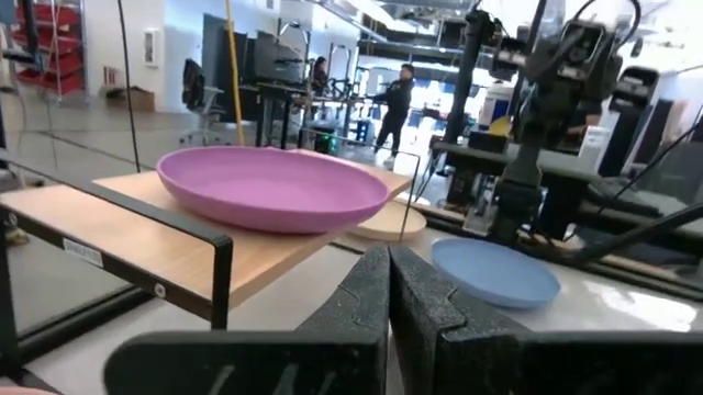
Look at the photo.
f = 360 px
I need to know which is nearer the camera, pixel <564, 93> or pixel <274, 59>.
Pixel <564, 93>.
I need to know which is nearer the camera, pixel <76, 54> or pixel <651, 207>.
Pixel <651, 207>.
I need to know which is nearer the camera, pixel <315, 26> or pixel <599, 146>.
Pixel <599, 146>.
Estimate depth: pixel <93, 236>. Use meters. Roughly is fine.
Approximately 0.2 m.
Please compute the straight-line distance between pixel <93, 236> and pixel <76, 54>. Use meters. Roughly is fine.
Approximately 5.9 m.
